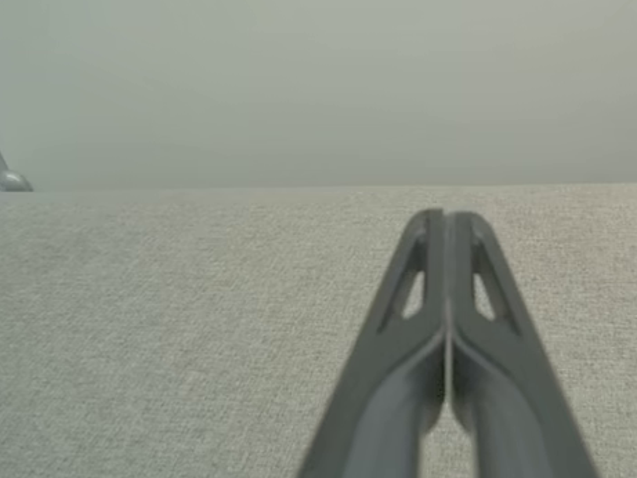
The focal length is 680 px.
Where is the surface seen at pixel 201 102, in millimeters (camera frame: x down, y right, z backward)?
(-149, -126, -756)

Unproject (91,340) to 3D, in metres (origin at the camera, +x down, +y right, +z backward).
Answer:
(0.051, -0.115, -0.380)

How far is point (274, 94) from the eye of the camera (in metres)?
0.719

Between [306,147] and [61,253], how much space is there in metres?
0.333

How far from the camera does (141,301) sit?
0.399m

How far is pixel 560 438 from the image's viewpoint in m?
0.066

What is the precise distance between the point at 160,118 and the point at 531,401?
761mm

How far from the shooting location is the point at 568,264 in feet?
1.154

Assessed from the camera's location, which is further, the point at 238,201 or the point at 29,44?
the point at 29,44

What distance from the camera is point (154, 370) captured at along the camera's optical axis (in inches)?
13.70

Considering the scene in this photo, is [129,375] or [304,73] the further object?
[304,73]

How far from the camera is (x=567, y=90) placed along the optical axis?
60.5 cm

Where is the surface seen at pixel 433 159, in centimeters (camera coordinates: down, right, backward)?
(-8.3, 12.0, -69.9)

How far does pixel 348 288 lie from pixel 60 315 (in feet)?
0.529

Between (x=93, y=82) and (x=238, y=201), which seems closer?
(x=238, y=201)

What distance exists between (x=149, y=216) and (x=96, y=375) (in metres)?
0.165

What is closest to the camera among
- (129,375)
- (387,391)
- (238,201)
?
(387,391)

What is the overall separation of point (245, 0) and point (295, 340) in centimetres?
43.3

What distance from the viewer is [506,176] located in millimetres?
680

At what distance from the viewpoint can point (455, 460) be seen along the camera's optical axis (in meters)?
0.267

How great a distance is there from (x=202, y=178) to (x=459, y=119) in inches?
12.61

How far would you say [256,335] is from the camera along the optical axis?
354 mm

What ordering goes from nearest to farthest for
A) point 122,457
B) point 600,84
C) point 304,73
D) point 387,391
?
1. point 387,391
2. point 122,457
3. point 600,84
4. point 304,73
